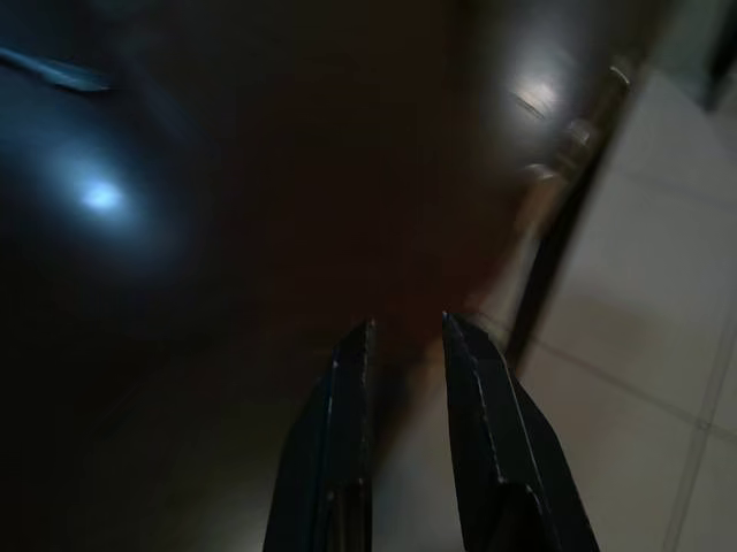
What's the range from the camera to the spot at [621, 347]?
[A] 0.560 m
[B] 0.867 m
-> B
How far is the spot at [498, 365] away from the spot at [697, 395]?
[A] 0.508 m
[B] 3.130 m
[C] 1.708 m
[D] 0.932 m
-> D
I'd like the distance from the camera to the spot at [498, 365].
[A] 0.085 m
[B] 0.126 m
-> A
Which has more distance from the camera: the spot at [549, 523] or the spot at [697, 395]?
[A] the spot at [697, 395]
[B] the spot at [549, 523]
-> A
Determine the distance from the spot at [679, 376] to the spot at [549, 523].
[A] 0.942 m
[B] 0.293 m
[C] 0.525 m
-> A
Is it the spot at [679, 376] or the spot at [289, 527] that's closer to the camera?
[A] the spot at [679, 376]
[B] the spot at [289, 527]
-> B
